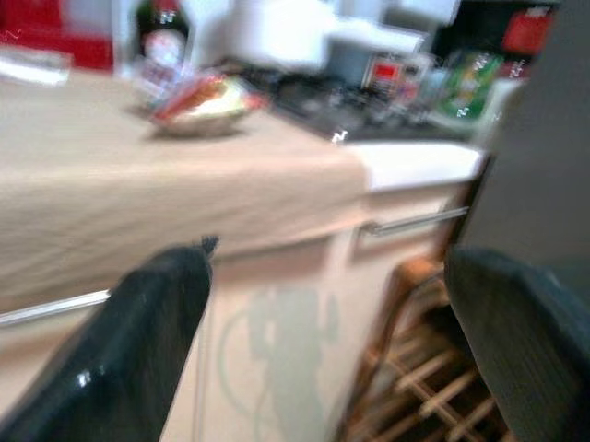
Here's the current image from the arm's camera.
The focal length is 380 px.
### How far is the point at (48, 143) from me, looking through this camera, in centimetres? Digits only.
25.7

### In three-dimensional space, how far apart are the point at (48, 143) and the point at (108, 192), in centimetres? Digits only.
7.1

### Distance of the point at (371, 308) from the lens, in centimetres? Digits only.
56.2

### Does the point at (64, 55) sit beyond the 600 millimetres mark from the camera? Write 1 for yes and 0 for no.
0

